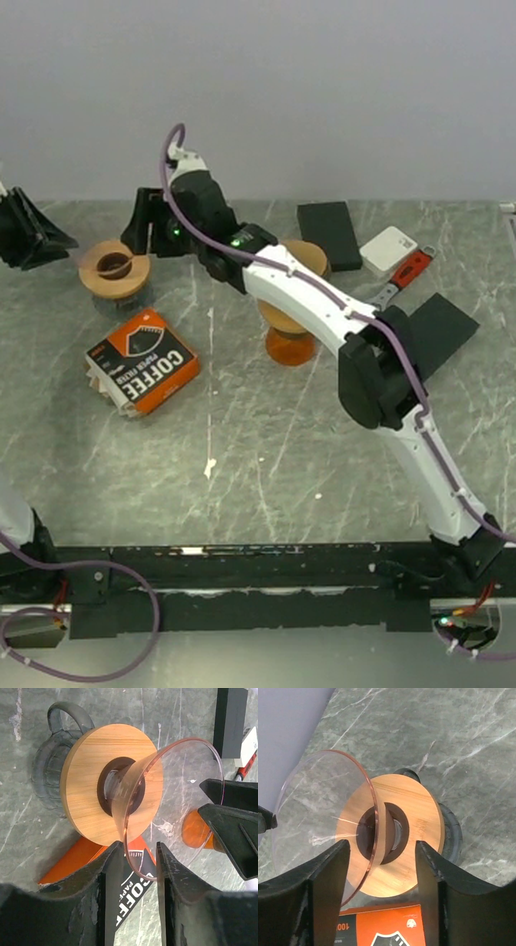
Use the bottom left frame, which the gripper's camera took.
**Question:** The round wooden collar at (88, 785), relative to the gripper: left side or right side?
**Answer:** left

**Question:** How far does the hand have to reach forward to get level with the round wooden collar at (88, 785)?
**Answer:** 6.9 centimetres

